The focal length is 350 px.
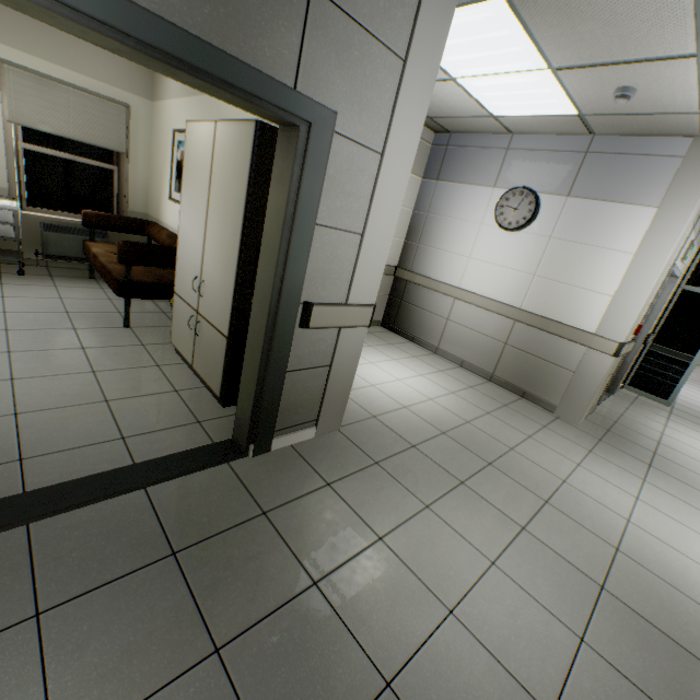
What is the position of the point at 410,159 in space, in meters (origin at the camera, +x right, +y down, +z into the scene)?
(0.40, -1.27, 2.32)

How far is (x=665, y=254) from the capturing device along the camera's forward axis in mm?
3744

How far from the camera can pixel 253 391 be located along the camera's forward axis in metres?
2.30

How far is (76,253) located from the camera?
17.2ft

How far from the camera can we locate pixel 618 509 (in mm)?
2975

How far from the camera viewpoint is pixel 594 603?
2.04 meters

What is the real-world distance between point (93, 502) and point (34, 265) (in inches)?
197

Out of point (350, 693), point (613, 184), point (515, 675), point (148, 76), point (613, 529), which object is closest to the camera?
point (350, 693)

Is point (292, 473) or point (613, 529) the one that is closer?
point (292, 473)

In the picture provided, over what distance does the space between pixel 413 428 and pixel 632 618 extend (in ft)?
6.19

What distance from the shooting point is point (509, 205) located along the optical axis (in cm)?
480

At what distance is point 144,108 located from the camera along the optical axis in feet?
17.1

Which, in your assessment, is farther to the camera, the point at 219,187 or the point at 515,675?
the point at 219,187

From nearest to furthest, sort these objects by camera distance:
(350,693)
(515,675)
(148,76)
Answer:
(350,693) < (515,675) < (148,76)

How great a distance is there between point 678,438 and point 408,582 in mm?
5303

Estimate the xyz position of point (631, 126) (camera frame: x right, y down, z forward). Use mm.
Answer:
(2945, -2339, 3660)

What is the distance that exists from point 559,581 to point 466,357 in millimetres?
3640

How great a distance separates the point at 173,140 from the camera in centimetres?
469

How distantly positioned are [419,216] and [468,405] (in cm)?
338

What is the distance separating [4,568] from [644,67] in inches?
195

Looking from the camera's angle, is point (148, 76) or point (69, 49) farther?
point (148, 76)

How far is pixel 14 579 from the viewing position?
1.46m

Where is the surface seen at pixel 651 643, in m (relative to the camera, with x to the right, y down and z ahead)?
(1.62, 1.58, 1.89)
